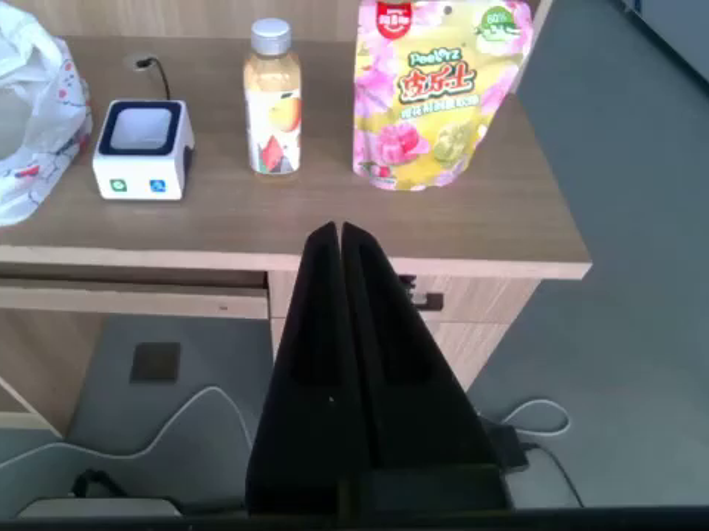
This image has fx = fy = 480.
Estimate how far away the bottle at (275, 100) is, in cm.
51.6
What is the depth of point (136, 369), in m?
1.14
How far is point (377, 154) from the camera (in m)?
0.56
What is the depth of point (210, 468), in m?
1.02
